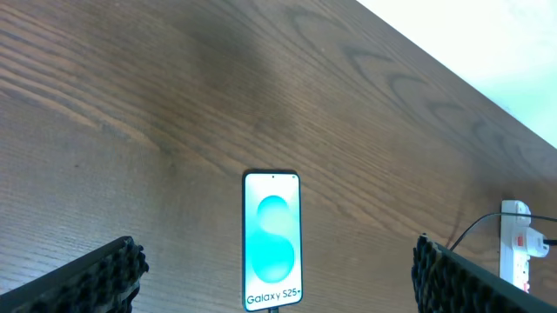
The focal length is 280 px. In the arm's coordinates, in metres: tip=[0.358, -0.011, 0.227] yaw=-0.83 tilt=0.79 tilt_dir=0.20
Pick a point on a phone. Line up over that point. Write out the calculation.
Phone: pixel (271, 209)
Where the gripper would land: (178, 226)
Offset right in the image ≈ 0.105 m
Offset up in the image ≈ 0.020 m
Image right, in the arm's axes = (cos(yaw), sin(yaw)) = (cos(-0.83), sin(-0.83)) = (0.675, -0.738)
Image up, in the arm's axes = (-sin(yaw), cos(yaw)) = (0.738, 0.675)
Move = offset right × image right + offset up × image up = 0.105 × (0.675, -0.738) + 0.020 × (0.738, 0.675) = (0.086, -0.064) m
Target = tip + move = (0.358, -0.011) + (0.086, -0.064) = (0.444, -0.075) m
Distance to move = √(0.086² + (-0.064)²) = 0.107 m
Lined up before the move (within 0.02 m)? 0.107 ≥ 0.02, so no
